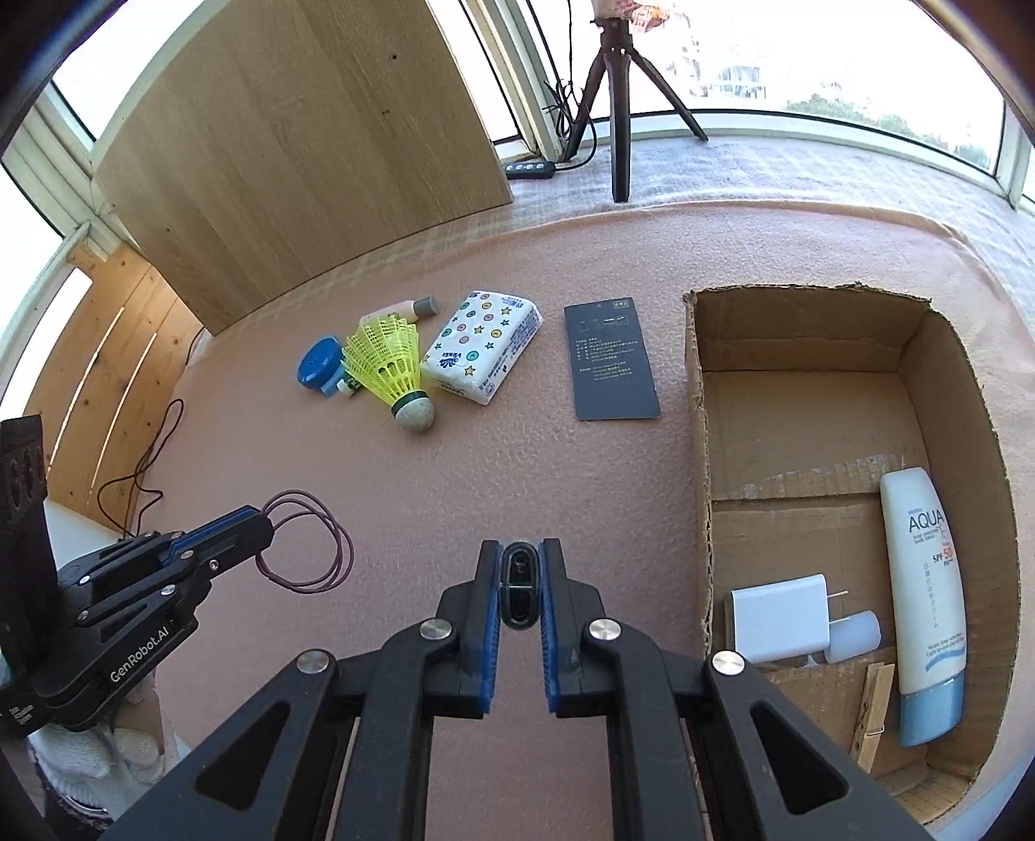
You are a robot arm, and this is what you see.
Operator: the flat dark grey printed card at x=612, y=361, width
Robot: 4.9 centimeters
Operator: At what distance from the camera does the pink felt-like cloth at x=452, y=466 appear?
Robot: 24.8 centimeters
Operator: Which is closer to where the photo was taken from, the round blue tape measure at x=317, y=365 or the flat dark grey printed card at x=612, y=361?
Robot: the flat dark grey printed card
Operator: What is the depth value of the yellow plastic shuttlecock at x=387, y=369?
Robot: 25.3 centimeters
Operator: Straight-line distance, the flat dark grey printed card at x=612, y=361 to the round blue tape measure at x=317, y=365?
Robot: 24.6 centimeters
